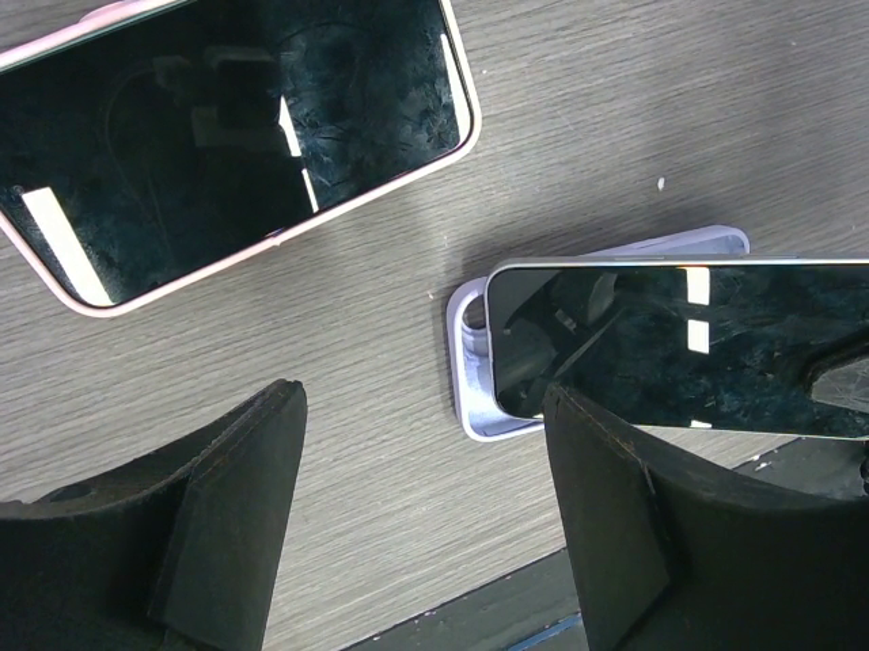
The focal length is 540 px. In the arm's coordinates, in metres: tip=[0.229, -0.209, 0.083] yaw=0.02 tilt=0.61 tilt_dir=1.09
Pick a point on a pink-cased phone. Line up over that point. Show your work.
Pink-cased phone: at (79, 285)
Where the gripper would land: (368, 317)
Error right in the image ≈ -0.094 m
Error up in the image ≈ 0.024 m
Image right, in the arm's axes = (cos(yaw), sin(yaw)) = (cos(0.02), sin(0.02)) = (1.000, 0.020)
Image up, in the arm's axes = (-sin(yaw), cos(yaw)) = (-0.020, 1.000)
Move = error right * image right + error up * image up = -0.094 * (1.000, 0.020) + 0.024 * (-0.020, 1.000) = (-0.094, 0.022) m
New position = tip + move = (0.229, -0.209) + (-0.094, 0.022) = (0.135, -0.187) m
Distance to move = sqrt((-0.094)^2 + 0.022^2) = 0.097 m
Lined up to begin with (within 0.02 m)? 0.097 >= 0.02, so no
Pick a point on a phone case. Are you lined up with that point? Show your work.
Phone case: at (484, 421)
Where the gripper would land: (368, 317)
Error right in the image ≈ 0.051 m
Error up in the image ≈ -0.054 m
Image right, in the arm's axes = (cos(yaw), sin(yaw)) = (cos(0.02), sin(0.02)) = (1.000, 0.020)
Image up, in the arm's axes = (-sin(yaw), cos(yaw)) = (-0.020, 1.000)
Move = error right * image right + error up * image up = 0.051 * (1.000, 0.020) + (-0.054) * (-0.020, 1.000) = (0.052, -0.053) m
New position = tip + move = (0.229, -0.209) + (0.052, -0.053) = (0.281, -0.262) m
Distance to move = sqrt(0.052^2 + (-0.053)^2) = 0.074 m
Lined up (within 0.02 m)? 0.074 >= 0.02, so no
